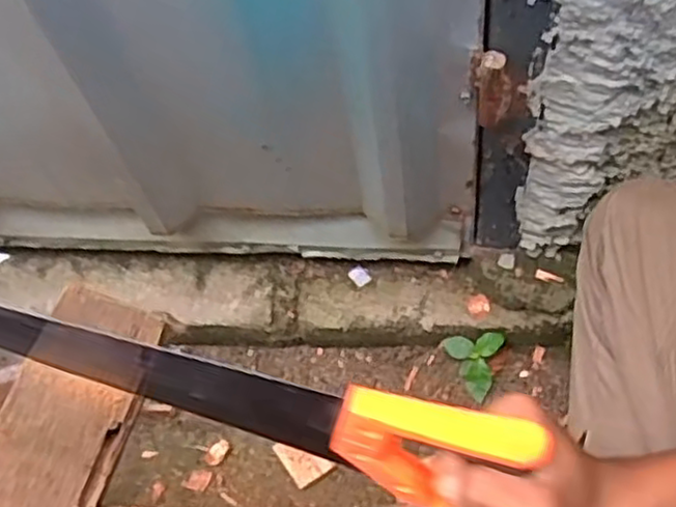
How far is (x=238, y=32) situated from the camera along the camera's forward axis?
58.6 centimetres

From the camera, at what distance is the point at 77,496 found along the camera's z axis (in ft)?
1.250

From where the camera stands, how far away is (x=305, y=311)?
877 mm

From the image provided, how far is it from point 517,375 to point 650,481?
484mm

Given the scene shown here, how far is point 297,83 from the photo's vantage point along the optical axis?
62.4 centimetres

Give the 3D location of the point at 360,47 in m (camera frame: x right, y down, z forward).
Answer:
(0.022, -0.155, 0.581)

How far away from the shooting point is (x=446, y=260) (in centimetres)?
84.5

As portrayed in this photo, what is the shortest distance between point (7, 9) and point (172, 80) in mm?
119

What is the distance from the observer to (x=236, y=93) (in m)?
0.646

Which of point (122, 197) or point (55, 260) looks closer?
point (122, 197)

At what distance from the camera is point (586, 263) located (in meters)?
0.649

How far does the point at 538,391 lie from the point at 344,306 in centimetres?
25.5

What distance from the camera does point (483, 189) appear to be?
2.468 ft

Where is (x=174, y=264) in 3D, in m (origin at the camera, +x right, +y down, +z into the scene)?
(-0.189, 0.019, 0.922)

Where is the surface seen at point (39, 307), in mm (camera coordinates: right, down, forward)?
(-345, 71, 929)

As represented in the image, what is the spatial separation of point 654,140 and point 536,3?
197 millimetres

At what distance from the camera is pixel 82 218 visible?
87.8 cm

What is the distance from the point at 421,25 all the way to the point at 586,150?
214 mm

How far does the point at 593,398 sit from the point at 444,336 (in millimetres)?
256

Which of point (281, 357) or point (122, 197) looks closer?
point (122, 197)
